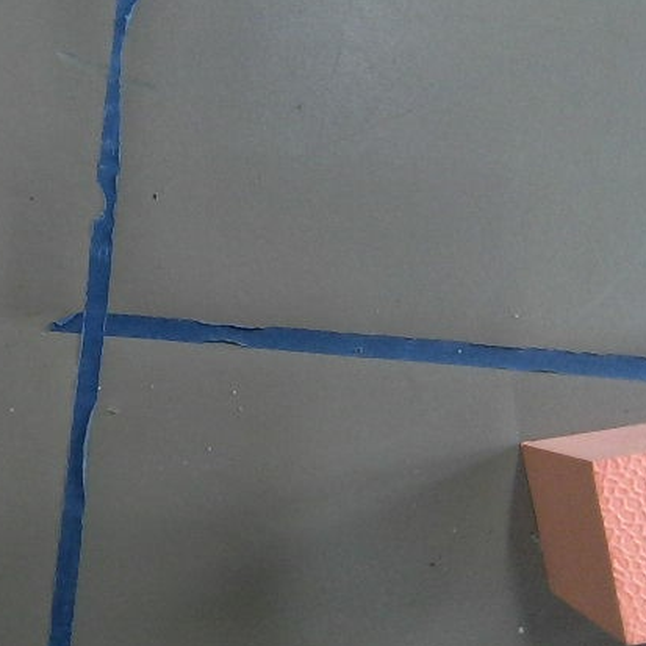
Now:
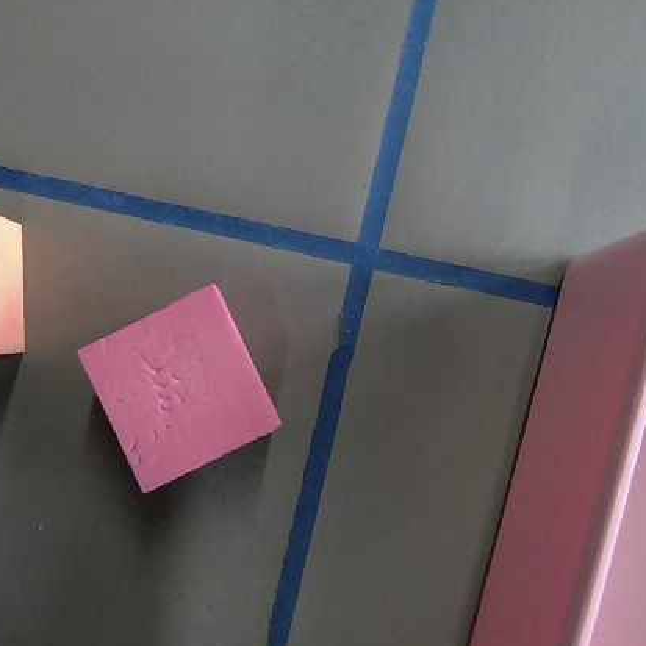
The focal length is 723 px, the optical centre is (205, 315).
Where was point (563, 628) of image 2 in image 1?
out of view
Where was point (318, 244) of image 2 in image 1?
out of view
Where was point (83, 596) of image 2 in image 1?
out of view
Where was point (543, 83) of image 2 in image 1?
out of view
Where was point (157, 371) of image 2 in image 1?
out of view
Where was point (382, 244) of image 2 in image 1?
out of view
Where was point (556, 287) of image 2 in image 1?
out of view
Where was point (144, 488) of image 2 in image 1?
out of view
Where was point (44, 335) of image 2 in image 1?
out of view
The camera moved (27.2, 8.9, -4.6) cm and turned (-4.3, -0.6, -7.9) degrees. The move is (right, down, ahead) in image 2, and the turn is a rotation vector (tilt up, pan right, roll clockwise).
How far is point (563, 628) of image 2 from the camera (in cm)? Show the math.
In image 1: out of view, so can't triangulate
Estimated depth ≈ 23.8 cm
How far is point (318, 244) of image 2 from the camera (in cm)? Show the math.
In image 1: out of view, so can't triangulate
Estimated depth ≈ 33.0 cm
